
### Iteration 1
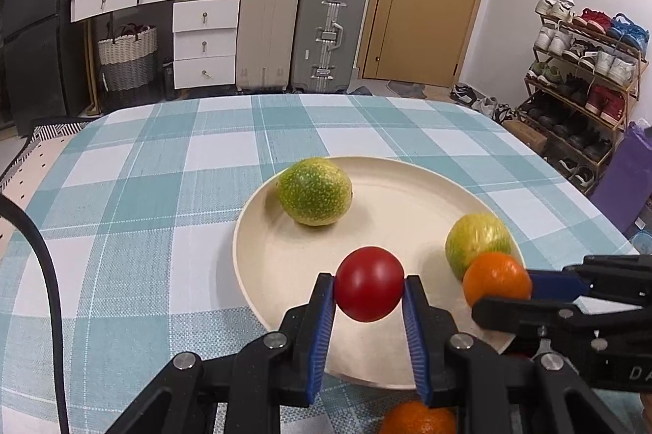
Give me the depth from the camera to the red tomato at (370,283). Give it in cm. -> About 11.1 cm

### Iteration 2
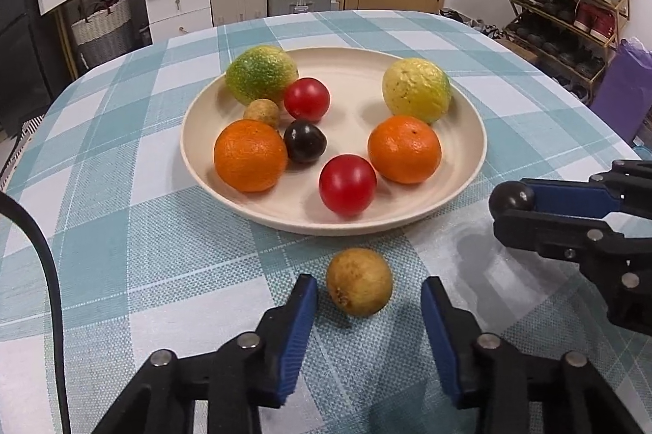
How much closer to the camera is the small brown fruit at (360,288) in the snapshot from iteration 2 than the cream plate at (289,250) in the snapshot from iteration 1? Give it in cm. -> 10.5 cm
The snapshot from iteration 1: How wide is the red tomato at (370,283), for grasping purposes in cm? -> About 2.7 cm
